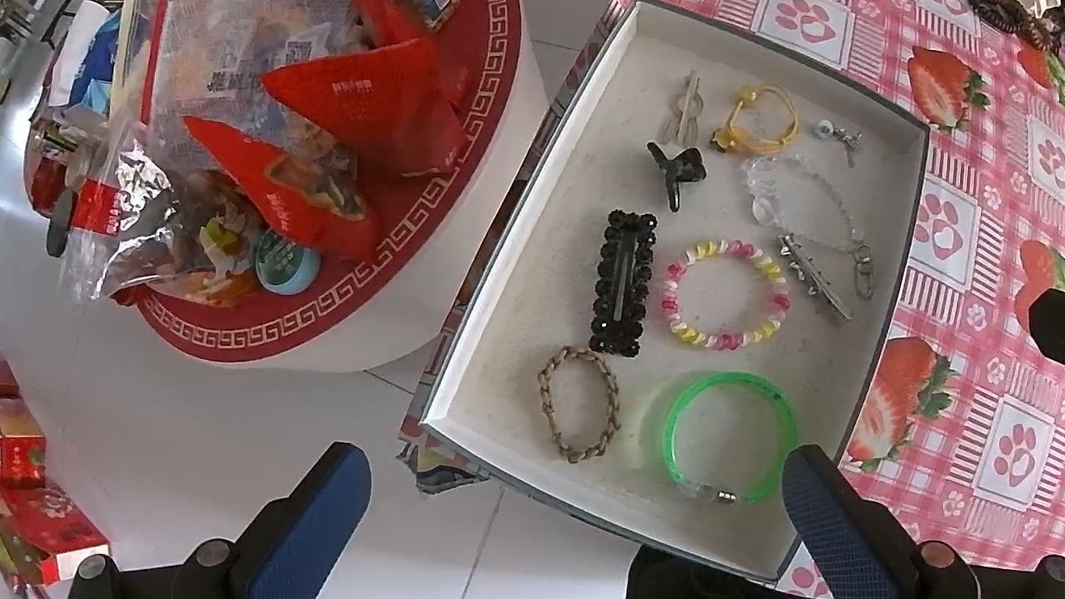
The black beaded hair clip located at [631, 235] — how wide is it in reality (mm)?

around 26 millimetres

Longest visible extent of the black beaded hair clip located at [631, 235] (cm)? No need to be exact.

around 8 centimetres

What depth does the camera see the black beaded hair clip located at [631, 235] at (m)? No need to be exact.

around 0.27 metres

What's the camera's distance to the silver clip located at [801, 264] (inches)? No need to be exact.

around 10 inches

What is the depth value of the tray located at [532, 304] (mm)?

around 277 millimetres

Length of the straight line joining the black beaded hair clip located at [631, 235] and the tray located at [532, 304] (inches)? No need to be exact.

around 3 inches

